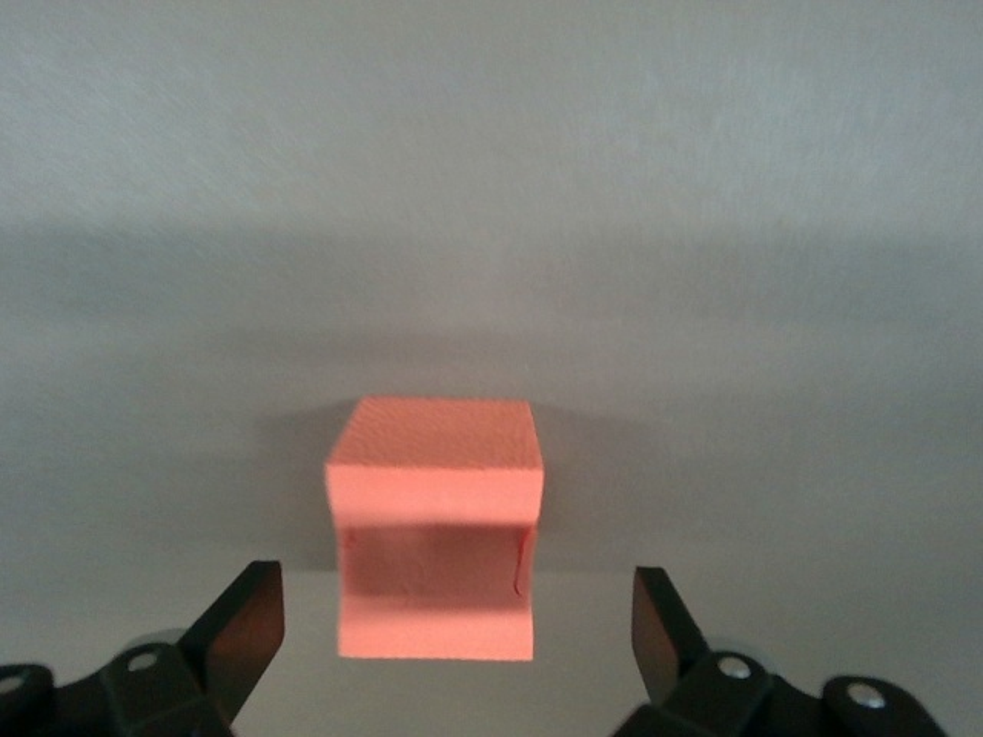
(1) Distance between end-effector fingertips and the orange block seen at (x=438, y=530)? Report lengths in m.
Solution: 0.022 m in a straight line.
